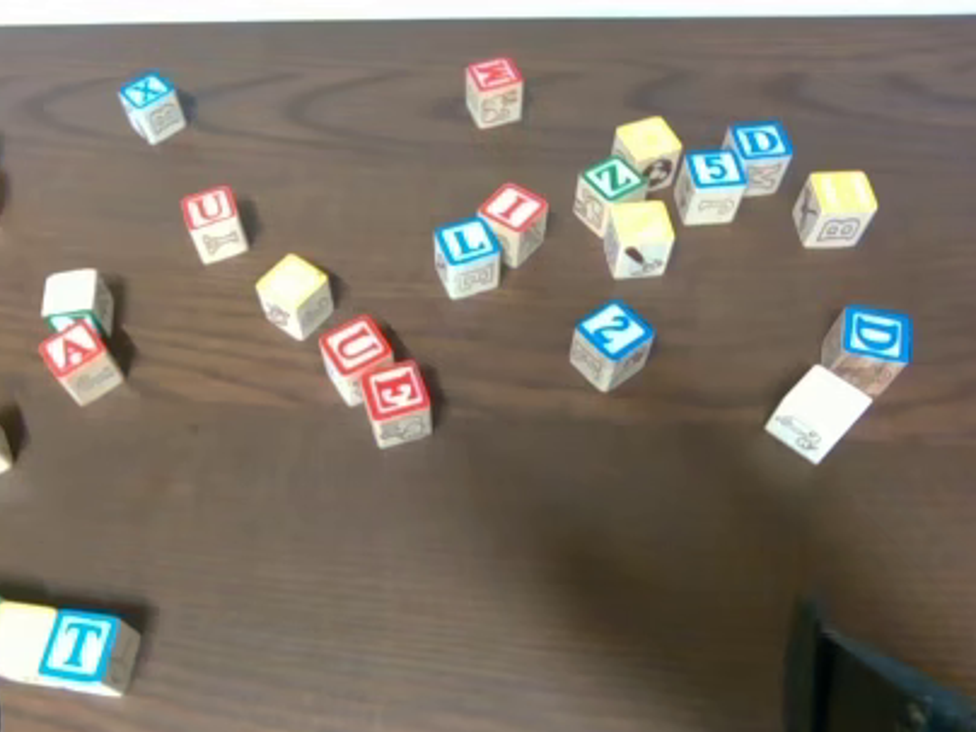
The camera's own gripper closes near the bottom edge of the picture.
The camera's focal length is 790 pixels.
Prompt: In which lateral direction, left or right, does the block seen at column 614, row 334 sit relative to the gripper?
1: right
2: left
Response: 1

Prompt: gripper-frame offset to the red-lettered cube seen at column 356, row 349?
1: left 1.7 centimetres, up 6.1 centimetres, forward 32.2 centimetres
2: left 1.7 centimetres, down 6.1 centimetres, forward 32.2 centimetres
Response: 2

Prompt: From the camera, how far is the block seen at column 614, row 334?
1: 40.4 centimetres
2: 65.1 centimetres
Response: 1

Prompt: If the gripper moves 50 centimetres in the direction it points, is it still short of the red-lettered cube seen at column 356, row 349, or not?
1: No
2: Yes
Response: 1

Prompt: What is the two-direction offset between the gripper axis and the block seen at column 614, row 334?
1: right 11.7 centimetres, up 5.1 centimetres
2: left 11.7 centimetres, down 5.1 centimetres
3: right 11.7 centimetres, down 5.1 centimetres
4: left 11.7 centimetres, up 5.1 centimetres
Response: 3

